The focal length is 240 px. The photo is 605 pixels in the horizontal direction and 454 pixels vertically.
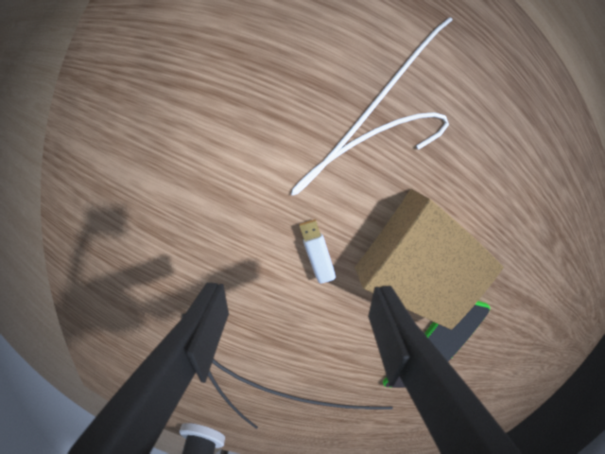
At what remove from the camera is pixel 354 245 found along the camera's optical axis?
0.595 ft

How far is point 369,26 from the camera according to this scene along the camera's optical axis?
12.3 centimetres

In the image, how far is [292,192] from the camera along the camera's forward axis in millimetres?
163

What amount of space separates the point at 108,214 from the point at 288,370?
0.794ft

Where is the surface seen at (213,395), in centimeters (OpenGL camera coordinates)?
(-12.4, -23.4, -26.5)

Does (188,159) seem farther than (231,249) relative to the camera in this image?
No

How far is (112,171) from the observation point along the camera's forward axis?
15.5cm

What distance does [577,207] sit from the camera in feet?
0.559

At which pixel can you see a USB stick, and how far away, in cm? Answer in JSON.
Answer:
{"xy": [317, 252], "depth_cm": 17.1}

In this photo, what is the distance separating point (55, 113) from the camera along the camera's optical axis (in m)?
0.129

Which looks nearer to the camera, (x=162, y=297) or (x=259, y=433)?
(x=162, y=297)

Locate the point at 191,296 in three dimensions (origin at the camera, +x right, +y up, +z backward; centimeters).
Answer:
(-10.1, -6.3, -19.8)

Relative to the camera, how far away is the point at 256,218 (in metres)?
0.172

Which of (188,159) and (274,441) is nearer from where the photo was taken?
(188,159)

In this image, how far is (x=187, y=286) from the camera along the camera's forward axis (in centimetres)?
19.4

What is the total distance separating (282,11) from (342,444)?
24.83 inches

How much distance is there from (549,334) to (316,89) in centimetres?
57.8

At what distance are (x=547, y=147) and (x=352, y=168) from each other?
22.1 cm

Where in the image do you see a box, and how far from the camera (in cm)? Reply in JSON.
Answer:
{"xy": [428, 262], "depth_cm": 15.4}
